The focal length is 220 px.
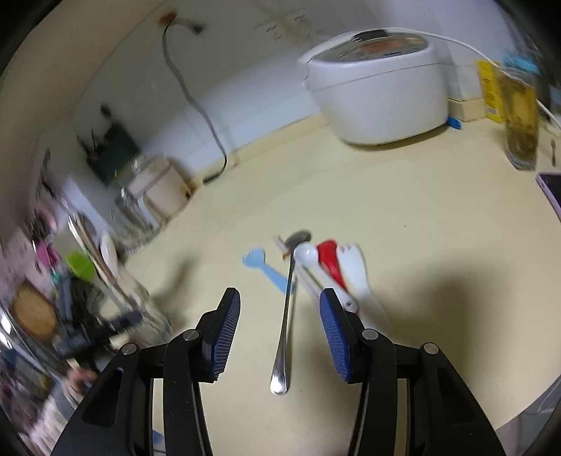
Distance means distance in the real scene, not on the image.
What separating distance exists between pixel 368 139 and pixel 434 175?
130mm

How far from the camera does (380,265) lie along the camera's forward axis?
7.17 inches

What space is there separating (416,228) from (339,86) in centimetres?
22.3

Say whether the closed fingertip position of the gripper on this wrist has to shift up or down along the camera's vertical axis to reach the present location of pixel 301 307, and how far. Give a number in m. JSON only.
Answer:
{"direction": "down", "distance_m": 0.027}

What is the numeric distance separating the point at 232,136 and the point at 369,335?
675 mm

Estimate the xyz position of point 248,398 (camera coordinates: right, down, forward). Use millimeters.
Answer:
(-25, 136, 147)

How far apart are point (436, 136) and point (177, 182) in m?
0.705

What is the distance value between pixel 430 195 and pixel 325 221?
13.8 centimetres

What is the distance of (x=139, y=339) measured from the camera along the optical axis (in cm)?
22.8

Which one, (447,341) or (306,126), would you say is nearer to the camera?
(447,341)

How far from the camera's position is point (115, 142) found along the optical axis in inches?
21.12

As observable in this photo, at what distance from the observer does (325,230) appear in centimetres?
25.5

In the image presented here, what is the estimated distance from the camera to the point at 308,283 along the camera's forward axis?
20.5 cm

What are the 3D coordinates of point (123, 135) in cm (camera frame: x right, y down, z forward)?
(-55.2, -37.4, 56.0)

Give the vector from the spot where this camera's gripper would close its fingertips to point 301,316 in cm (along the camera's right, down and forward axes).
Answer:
(2.1, 3.3, 5.7)

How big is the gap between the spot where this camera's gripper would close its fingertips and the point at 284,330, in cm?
6.9

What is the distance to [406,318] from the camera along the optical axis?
136 millimetres

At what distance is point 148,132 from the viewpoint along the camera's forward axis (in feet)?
1.941

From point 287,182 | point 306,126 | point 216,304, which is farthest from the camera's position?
point 306,126

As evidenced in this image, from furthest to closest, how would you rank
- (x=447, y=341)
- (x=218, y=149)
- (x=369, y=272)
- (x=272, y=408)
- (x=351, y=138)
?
(x=218, y=149), (x=351, y=138), (x=369, y=272), (x=272, y=408), (x=447, y=341)

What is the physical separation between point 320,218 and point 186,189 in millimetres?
555

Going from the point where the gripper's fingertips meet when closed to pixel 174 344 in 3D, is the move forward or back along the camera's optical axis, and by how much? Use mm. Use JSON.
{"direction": "back", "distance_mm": 59}

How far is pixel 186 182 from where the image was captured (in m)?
0.727

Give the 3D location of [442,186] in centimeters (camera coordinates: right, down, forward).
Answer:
(19.8, -6.3, 19.7)

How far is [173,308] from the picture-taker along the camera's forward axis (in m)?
0.298

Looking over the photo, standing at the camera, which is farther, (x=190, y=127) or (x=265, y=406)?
(x=190, y=127)

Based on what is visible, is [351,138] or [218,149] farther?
[218,149]
